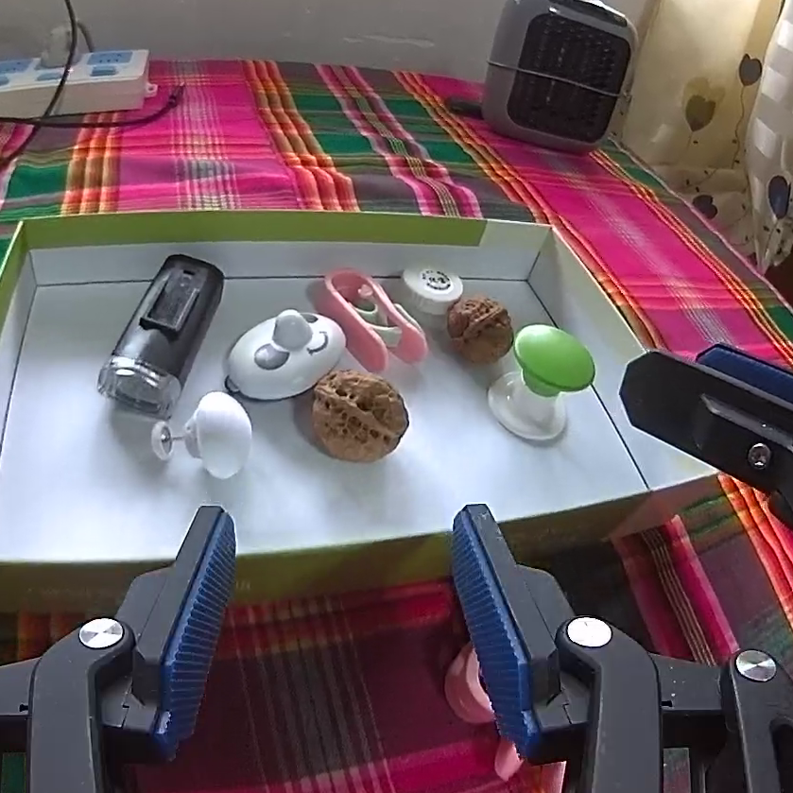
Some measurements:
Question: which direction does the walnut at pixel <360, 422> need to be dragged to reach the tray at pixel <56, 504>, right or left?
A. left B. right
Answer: A

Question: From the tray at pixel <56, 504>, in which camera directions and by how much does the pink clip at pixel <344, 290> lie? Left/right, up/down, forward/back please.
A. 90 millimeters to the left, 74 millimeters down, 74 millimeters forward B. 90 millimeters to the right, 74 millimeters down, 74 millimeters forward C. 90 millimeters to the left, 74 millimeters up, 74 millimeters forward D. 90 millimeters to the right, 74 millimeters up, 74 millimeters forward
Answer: D

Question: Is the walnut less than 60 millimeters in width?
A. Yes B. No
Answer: A

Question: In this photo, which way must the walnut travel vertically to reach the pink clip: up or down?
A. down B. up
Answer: B

